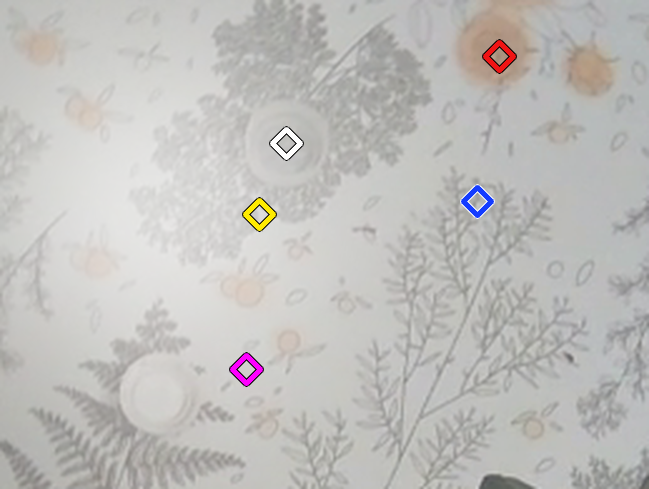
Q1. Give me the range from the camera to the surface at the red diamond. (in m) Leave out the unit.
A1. 0.424

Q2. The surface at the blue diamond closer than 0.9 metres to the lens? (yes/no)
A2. Yes.

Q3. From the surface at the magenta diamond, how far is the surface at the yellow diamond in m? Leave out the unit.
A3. 0.062

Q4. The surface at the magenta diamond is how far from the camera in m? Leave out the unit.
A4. 0.374

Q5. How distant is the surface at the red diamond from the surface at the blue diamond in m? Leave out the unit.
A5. 0.063

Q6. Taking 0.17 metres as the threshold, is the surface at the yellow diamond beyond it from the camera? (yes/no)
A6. Yes.

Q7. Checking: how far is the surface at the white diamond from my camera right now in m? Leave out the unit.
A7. 0.392

